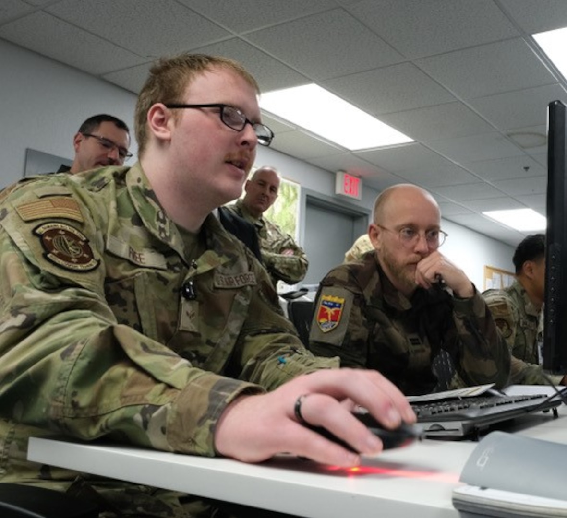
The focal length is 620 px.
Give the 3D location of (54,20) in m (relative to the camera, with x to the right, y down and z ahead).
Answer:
(-1.13, -1.17, 3.07)

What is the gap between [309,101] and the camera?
13.5 ft

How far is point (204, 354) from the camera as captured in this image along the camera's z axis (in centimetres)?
103

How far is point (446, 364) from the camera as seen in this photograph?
1784mm

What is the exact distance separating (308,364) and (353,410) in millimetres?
355

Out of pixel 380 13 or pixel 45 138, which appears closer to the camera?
pixel 380 13

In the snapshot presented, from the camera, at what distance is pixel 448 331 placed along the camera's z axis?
1765mm

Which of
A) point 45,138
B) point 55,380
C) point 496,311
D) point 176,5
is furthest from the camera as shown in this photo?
point 45,138

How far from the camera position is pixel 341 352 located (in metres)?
1.64

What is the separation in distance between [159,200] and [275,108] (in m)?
3.33

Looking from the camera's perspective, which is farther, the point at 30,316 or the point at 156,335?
the point at 156,335

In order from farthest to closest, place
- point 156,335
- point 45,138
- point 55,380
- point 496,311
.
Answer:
1. point 45,138
2. point 496,311
3. point 156,335
4. point 55,380

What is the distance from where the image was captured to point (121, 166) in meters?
1.12

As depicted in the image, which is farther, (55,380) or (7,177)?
(7,177)

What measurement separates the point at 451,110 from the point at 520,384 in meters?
2.77

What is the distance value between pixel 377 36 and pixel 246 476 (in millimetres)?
2986

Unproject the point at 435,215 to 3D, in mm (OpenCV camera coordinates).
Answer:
(456, -132, 1874)

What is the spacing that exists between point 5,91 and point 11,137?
24cm

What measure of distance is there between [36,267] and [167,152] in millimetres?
439

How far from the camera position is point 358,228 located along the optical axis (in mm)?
6352

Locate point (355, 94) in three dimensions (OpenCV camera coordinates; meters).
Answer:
(0.46, -1.04, 3.92)

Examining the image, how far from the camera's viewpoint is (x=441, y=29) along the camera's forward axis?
304cm

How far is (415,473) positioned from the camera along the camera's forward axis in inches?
21.0
